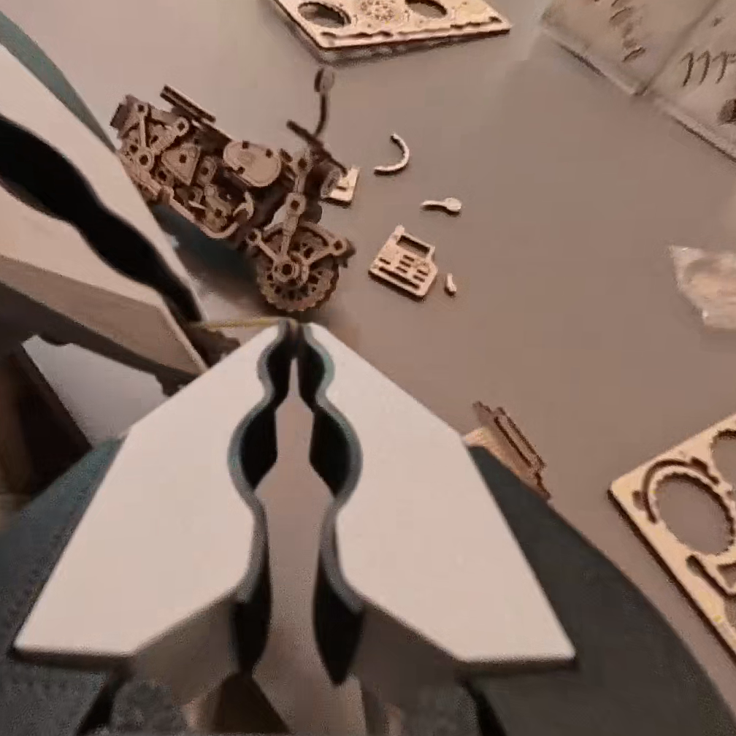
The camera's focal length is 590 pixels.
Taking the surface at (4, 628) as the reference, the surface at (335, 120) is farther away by 10.9 inches.
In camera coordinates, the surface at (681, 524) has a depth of 9.7 inches.
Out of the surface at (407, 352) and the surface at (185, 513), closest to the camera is the surface at (185, 513).
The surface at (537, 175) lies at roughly 14.0 inches from the camera.
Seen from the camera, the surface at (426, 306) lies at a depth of 10.9 inches.
